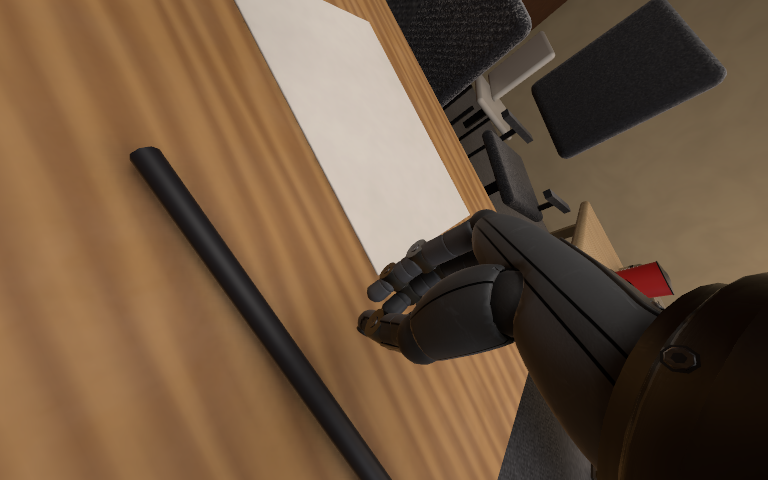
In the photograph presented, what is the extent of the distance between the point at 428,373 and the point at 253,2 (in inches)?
16.20

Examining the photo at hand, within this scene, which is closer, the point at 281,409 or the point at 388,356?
the point at 281,409

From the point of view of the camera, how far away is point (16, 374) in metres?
0.11

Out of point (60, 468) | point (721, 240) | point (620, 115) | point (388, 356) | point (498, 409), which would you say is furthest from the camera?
point (721, 240)

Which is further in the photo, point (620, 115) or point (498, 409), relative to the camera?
point (620, 115)

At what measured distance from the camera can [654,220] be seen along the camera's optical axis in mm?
3247

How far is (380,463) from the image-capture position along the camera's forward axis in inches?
7.37

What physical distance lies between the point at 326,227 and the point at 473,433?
25.2 cm

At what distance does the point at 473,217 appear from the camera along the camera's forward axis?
0.12m

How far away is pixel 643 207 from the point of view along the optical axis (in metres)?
3.27

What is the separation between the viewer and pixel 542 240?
82 mm

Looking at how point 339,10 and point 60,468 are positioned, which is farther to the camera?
point 339,10

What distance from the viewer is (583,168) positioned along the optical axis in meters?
3.49

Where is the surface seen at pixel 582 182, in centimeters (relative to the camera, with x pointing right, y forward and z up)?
(257.4, 354.3, 74.6)

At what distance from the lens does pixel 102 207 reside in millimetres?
146

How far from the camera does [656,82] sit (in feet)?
3.54

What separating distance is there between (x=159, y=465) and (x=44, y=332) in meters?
0.08

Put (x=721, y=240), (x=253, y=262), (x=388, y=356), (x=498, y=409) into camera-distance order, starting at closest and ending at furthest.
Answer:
(x=253, y=262) → (x=388, y=356) → (x=498, y=409) → (x=721, y=240)

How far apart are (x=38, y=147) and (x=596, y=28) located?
4.51 m

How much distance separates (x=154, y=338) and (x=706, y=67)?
167.3 cm

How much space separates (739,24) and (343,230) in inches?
175.41

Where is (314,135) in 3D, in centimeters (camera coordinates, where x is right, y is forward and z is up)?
(-6.9, 27.0, 10.3)

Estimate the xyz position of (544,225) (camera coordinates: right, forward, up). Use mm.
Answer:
(2304, 3921, 208)
